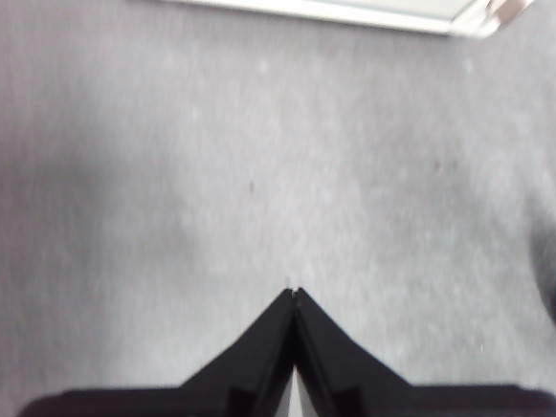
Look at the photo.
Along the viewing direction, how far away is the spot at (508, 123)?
474 mm
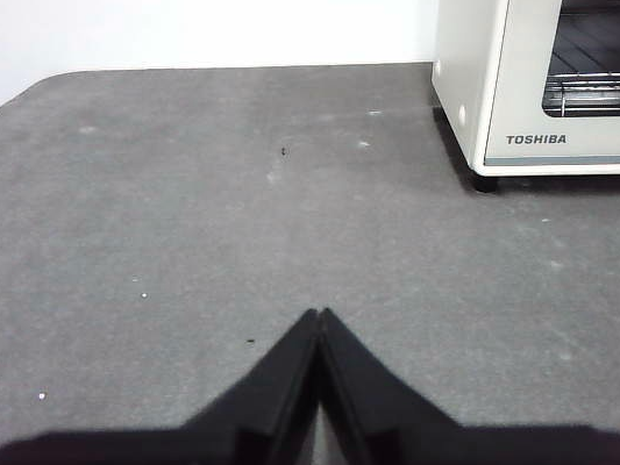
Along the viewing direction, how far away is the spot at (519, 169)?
383 mm
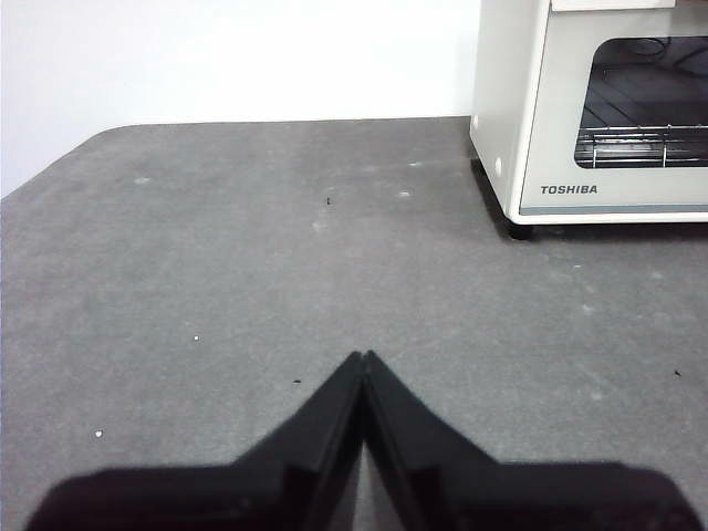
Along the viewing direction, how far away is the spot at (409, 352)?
308 mm
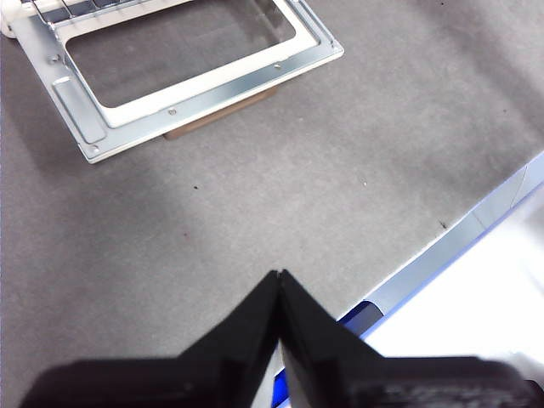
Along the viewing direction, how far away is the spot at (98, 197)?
362 mm
